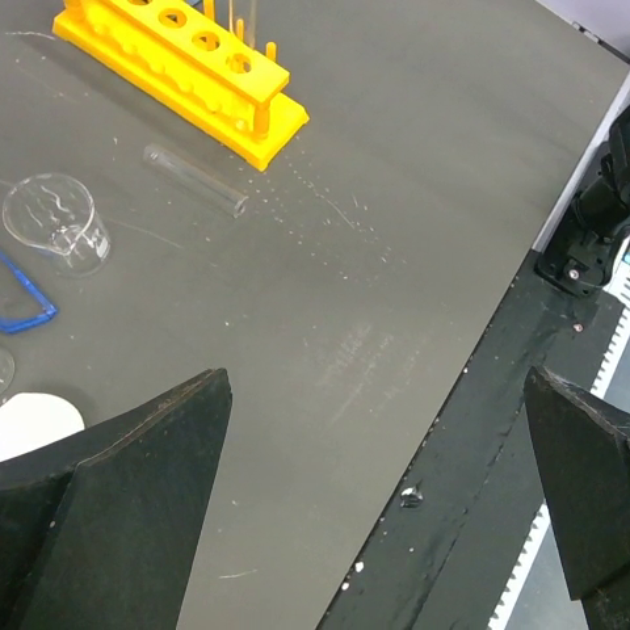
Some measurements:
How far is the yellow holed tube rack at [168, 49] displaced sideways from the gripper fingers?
0.175 m to the left, roughly.
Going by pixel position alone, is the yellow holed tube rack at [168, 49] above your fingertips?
Yes.
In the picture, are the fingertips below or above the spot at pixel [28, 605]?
The fingertips appear above the spot at pixel [28, 605] in the picture.
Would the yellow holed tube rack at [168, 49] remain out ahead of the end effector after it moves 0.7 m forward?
no
